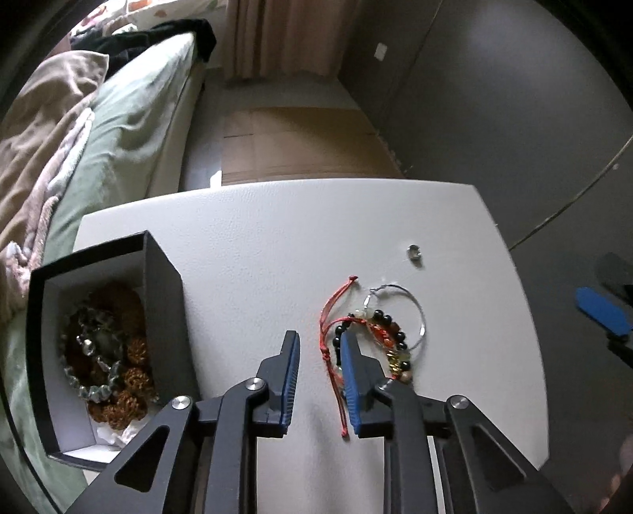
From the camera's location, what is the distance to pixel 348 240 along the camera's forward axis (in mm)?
185

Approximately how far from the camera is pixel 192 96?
0.67 meters

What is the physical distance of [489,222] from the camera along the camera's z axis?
0.23 metres

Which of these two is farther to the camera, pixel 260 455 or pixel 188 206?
pixel 188 206

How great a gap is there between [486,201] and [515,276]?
467 millimetres

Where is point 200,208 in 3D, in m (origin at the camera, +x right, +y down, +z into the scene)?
(-0.093, -0.053, 0.172)

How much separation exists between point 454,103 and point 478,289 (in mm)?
702

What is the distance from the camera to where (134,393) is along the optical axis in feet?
0.30

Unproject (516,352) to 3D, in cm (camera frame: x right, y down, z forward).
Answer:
(19.3, 7.5, 17.0)

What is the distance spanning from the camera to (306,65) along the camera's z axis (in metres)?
1.02

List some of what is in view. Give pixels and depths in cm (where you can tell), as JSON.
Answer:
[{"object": "table", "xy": [257, 237], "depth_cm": 17.2}, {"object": "black box", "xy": [162, 301], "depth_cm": 10.4}, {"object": "bracelets", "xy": [376, 340]}]

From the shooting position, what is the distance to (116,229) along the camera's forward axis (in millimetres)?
151

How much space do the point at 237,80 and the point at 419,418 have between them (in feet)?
5.20

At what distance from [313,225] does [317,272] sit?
0.04 meters

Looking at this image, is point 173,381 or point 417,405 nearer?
point 417,405

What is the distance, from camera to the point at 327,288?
0.546 feet

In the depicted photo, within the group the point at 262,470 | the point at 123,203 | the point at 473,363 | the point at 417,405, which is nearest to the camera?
the point at 417,405

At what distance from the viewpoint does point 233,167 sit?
0.76m
